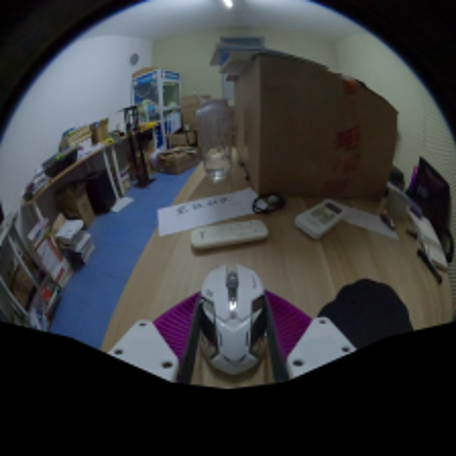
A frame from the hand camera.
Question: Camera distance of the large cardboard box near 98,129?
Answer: Maybe 148.7 centimeters.

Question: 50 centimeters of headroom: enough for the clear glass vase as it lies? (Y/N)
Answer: Y

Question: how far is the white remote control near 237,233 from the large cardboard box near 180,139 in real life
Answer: Straight line: 297.1 centimeters.

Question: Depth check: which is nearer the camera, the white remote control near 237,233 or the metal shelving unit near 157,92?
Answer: The white remote control is closer.

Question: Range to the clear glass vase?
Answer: It's 36.1 centimeters away.

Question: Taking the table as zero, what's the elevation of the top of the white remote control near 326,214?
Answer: Its top is 1.8 centimeters up.

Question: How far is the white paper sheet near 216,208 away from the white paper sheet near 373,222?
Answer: It comes to 35.9 centimeters.

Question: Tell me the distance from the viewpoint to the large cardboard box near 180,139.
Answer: That's 269.5 centimeters.

